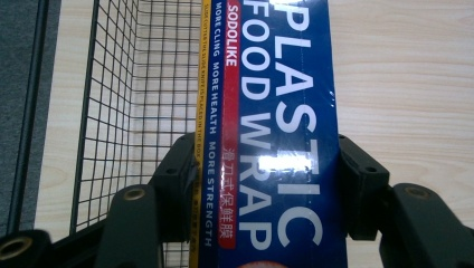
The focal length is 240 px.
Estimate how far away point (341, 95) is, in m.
0.241
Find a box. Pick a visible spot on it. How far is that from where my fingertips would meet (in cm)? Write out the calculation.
Where the fingertips would meet: pixel (257, 150), depth ≈ 11.4 cm
Box: pixel (267, 220), depth ≈ 7.7 cm
Ahead = object depth - fingertip depth = 7.7 - 11.4 = -3.7 cm
Right of the fingertips ≈ 0.0 cm
Down from the fingertips ≈ 2.0 cm
Distance = sqrt(ahead^2 + right^2 + down^2) = sqrt((-3.7)^2 + 0.0^2 + 2.0^2) = 4.2 cm
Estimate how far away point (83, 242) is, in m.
0.062
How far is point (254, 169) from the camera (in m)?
0.081
